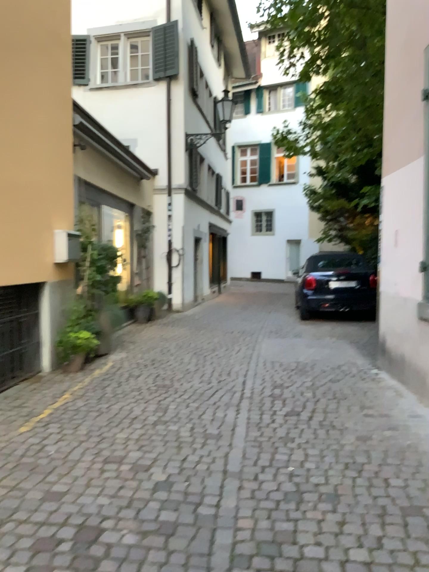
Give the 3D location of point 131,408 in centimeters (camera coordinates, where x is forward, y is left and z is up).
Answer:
(394, 67, -106)

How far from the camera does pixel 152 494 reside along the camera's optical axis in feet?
8.43

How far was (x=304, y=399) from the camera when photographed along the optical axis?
4.22m

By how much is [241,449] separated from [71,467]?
3.55 ft

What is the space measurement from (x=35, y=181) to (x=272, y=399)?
306cm

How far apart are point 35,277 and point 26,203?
72cm

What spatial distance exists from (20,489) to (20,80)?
348 cm

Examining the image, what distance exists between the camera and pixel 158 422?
3646 millimetres

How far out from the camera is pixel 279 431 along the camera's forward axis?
11.5 feet

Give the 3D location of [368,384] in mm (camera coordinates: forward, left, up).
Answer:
(4633, -1501, -1012)

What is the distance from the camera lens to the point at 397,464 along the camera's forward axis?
115 inches

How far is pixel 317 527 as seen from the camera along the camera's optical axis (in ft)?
7.41

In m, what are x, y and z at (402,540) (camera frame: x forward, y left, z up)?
(2.16, -0.85, -1.18)

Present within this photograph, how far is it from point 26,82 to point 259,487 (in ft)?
13.1

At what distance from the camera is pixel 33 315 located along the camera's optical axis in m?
4.77

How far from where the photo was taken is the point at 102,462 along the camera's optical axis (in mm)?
2936

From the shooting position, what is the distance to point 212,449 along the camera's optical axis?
317cm
